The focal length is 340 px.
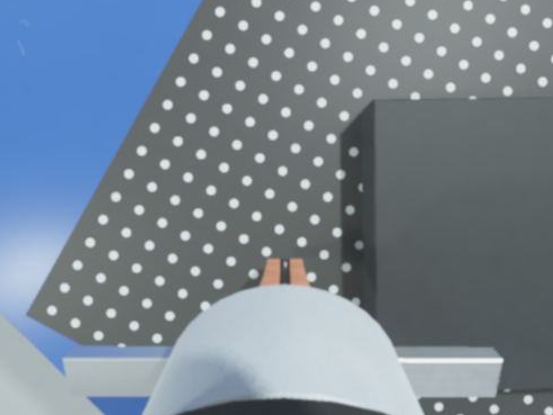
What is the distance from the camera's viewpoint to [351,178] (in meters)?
0.179

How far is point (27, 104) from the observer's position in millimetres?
180

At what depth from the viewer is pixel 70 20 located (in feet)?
0.584

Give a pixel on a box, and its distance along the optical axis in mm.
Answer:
[511, 233], 155 mm

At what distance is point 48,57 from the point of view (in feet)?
0.587

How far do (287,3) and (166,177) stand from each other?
110mm

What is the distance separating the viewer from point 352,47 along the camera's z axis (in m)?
0.176

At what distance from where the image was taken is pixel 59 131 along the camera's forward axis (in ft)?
0.593

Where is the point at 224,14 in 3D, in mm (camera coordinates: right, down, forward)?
(-27, -100, 176)

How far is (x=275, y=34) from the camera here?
0.176 meters

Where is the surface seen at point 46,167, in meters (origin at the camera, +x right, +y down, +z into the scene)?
(-0.119, -0.021, 0.182)

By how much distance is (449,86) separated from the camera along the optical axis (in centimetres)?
17.6
